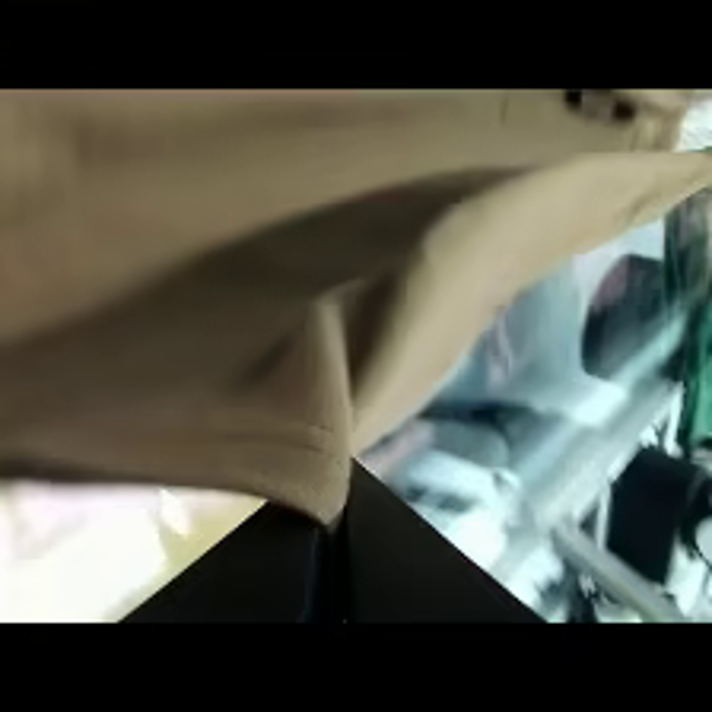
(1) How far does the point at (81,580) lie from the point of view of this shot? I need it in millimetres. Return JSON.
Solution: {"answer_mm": 304}
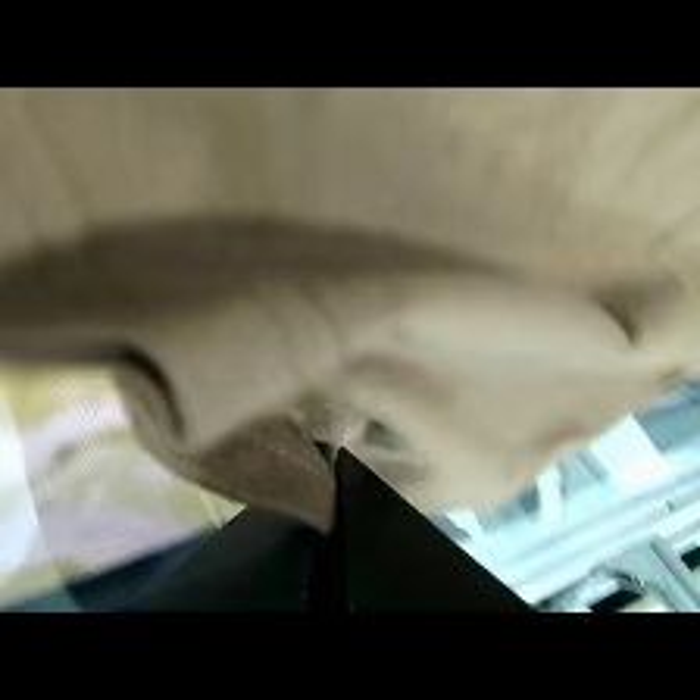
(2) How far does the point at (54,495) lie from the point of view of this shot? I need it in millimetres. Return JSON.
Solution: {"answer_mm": 174}
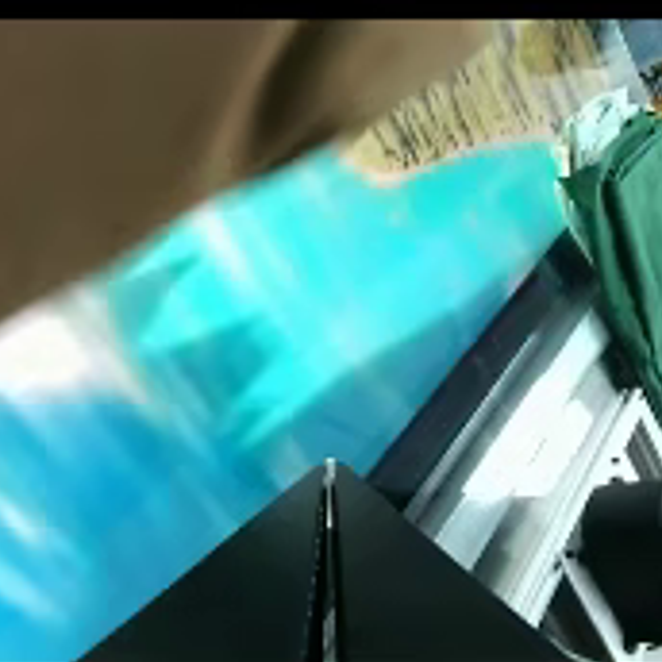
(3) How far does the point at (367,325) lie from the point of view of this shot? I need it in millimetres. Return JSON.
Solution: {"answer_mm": 674}
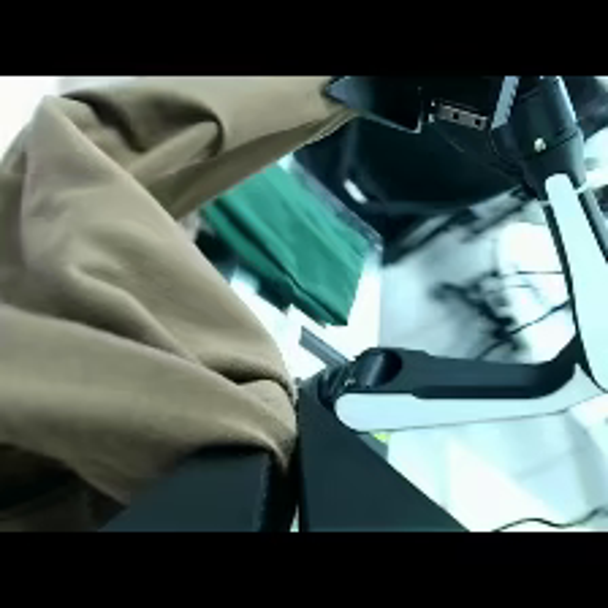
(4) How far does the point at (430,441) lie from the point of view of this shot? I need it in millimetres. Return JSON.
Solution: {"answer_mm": 970}
